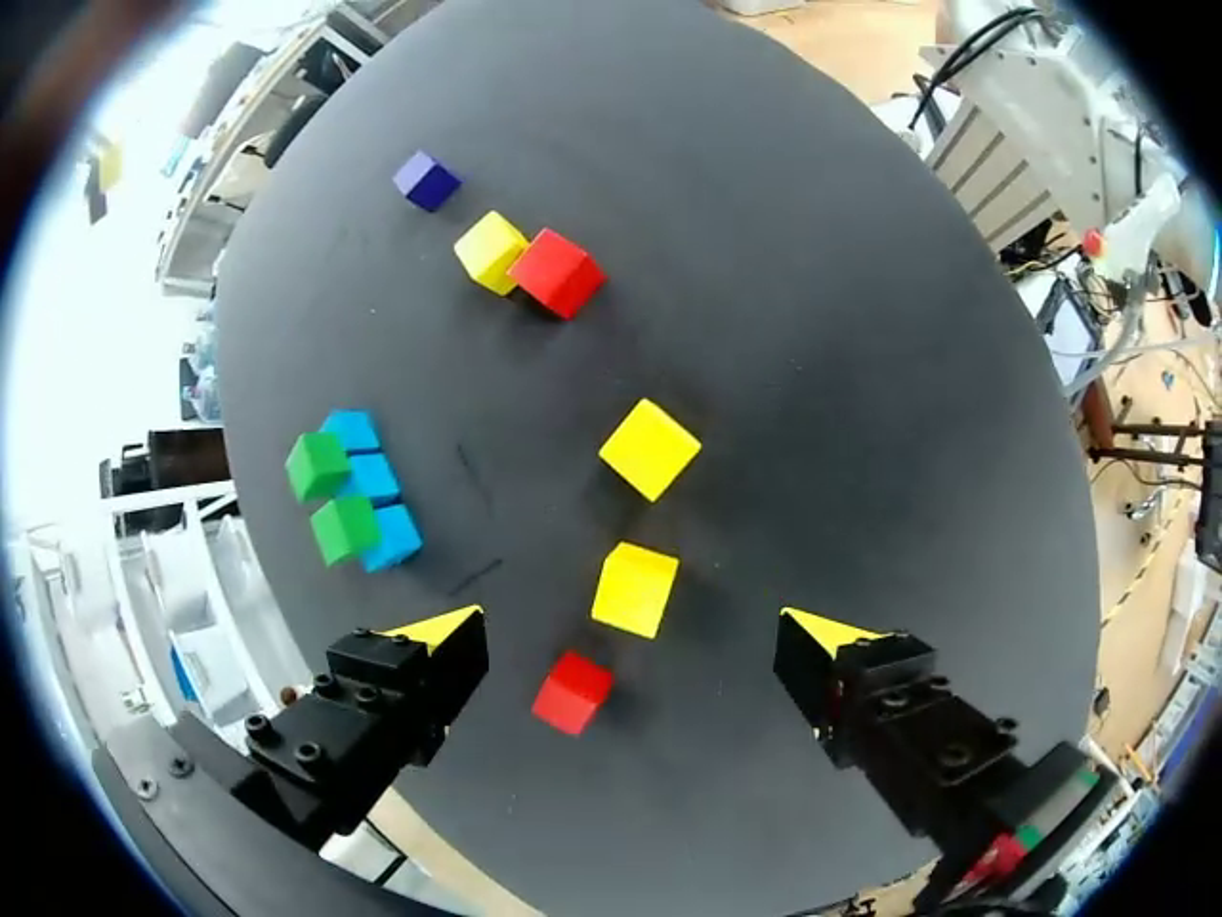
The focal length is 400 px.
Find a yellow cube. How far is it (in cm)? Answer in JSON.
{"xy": [634, 589], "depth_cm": 16.6}
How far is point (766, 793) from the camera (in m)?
0.186
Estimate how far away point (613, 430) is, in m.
0.193
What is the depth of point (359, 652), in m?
0.062
